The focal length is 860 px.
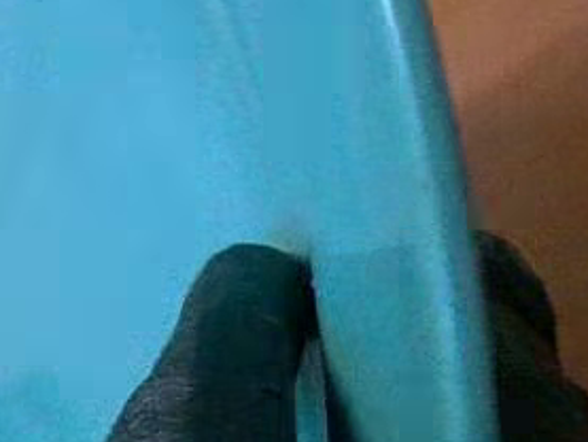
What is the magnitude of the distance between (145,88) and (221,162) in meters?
0.020

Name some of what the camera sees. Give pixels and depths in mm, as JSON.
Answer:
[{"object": "plate", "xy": [11, 175], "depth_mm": 157}]

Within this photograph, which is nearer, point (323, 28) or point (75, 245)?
point (323, 28)

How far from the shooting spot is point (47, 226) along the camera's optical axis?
14.9 centimetres

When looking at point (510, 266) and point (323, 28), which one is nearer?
point (323, 28)

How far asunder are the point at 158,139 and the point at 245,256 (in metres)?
0.039

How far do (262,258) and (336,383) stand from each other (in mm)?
17

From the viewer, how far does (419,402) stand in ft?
0.201

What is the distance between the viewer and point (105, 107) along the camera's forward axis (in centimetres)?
12.8

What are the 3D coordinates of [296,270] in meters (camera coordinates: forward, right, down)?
(0.086, 0.000, 0.005)

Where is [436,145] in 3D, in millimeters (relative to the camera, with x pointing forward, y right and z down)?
(55, 9, -5)

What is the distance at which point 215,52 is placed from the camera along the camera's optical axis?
10.4 cm

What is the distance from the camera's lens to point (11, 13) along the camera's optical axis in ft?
0.469

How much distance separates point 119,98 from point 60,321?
0.049 meters

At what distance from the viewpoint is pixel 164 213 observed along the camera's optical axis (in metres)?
0.121

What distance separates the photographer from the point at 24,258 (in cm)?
16.0

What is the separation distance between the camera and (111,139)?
12.9cm
